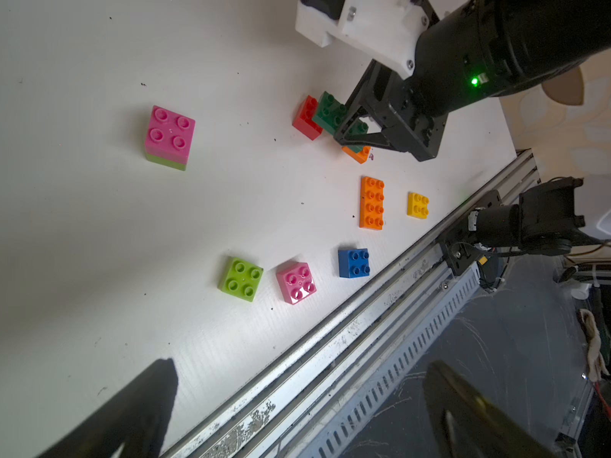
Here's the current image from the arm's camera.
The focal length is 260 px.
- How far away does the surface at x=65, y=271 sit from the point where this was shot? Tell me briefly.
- About 19.0 centimetres from the camera.
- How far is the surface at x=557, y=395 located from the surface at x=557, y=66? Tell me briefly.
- About 69.3 centimetres apart.
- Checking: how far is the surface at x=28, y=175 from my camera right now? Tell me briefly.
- Approximately 18.4 centimetres.
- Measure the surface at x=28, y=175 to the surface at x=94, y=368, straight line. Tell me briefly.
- Close to 14.5 centimetres.
